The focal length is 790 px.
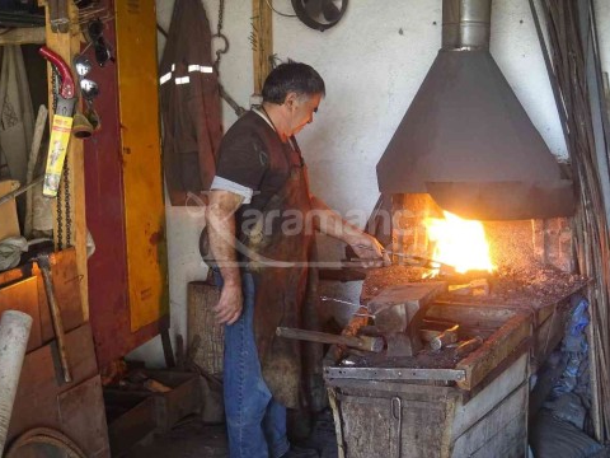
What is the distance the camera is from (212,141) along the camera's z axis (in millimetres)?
4501

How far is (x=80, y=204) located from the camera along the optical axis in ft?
11.5

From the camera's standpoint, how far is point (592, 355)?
3980mm

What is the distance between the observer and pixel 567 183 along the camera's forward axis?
3796mm

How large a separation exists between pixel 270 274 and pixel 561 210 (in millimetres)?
1491

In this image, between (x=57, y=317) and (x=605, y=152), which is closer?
(x=57, y=317)

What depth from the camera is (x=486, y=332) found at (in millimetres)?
3253

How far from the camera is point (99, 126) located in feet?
12.6

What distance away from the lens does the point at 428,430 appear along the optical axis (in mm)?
2810

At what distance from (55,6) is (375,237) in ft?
6.70

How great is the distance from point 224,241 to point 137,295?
4.45 ft

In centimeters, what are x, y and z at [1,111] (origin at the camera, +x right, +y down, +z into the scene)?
(-146, -56, 379)

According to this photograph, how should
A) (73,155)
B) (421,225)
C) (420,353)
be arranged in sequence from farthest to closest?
(421,225) > (73,155) > (420,353)

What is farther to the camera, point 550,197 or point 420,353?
point 550,197

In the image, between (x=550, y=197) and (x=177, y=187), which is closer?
(x=550, y=197)

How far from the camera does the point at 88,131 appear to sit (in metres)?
3.47

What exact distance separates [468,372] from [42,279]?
5.77ft

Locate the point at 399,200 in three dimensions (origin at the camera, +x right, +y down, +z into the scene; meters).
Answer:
(0.52, -0.16, 4.30)

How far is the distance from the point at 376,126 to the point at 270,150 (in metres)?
1.30

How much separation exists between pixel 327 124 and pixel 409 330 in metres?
1.96

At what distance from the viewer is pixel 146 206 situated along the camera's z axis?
14.5 ft

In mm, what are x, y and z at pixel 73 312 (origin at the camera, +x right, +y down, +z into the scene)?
(-1012, 363, 3444)

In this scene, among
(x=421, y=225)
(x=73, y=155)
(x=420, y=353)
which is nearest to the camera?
(x=420, y=353)
